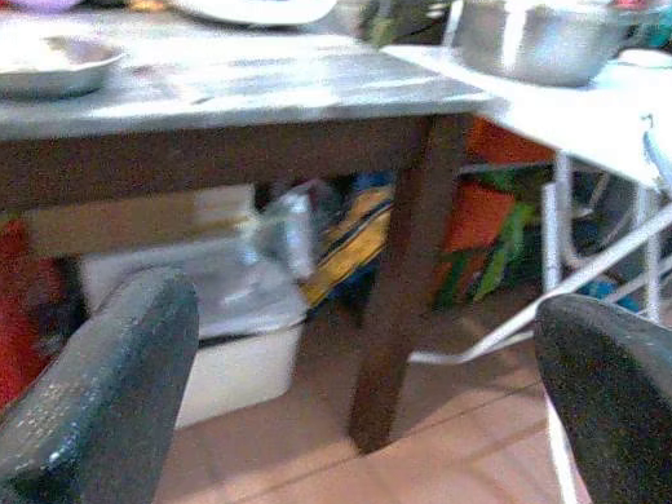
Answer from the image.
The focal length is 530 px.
(1) Tell me if the surface at (278, 348) is beyond 2000 mm from the camera.
Solution: No
(2) camera to the surface at (384, 53) distance pls
Answer in millimetres. A rough figure will do.
Solution: 774
(3) What distance separates the surface at (392, 328) from the camera? Answer in millimetres. A rough figure will do.
Solution: 834
(4) How much distance separates the camera from the surface at (589, 379)? Answer in millimetres. A rough figure will do.
Solution: 83
(5) At what distance from the camera does the surface at (608, 491) appear? Answer in millimetres. A rough figure will do.
Solution: 77
(6) From this vantage point, how far off is the surface at (327, 454)? Answer in millimetres. A rough figure will do.
Solution: 995
(7) Checking: how far is the surface at (573, 126) from my camera right now? Answer in millimetres. A rough figure will do.
Solution: 621
